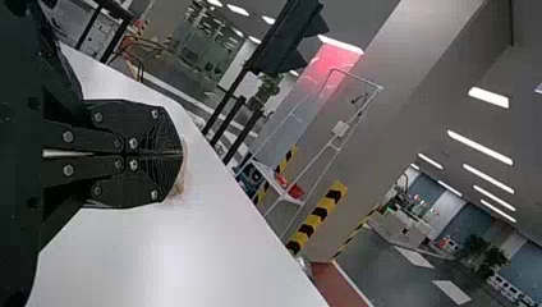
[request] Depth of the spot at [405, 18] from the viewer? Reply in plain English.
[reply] Maybe 237 centimeters.
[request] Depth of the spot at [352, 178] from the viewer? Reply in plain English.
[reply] Maybe 227 centimeters.
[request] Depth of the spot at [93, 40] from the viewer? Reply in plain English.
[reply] Maybe 355 centimeters.
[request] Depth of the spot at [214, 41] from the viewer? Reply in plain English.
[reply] Maybe 900 centimeters.
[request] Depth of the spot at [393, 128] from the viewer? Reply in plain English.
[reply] Maybe 221 centimeters.
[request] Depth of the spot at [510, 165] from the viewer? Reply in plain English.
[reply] Maybe 527 centimeters.
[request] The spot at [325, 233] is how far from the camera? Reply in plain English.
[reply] 252 centimeters from the camera.
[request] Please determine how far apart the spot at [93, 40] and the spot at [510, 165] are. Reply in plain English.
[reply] I get 726 centimeters.
